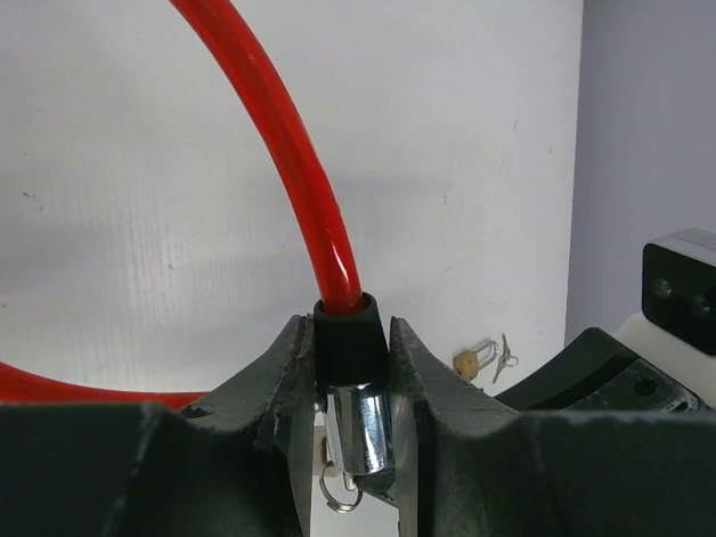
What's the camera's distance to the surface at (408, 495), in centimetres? roughly 8.4cm
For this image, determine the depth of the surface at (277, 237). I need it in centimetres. roughly 30.2cm
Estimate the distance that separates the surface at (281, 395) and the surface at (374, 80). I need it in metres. roughly 0.317m
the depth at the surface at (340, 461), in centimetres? roughly 14.8cm
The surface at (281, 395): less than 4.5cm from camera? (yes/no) no
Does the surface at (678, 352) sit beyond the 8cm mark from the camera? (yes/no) yes
